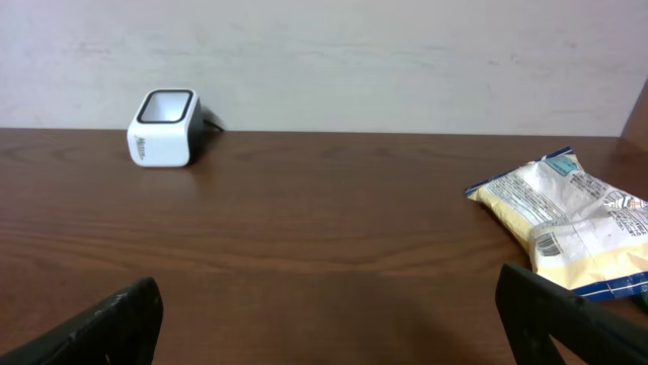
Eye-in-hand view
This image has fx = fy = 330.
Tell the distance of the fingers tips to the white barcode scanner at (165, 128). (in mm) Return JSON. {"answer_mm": 441}
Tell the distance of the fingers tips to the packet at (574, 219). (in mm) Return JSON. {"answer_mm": 328}
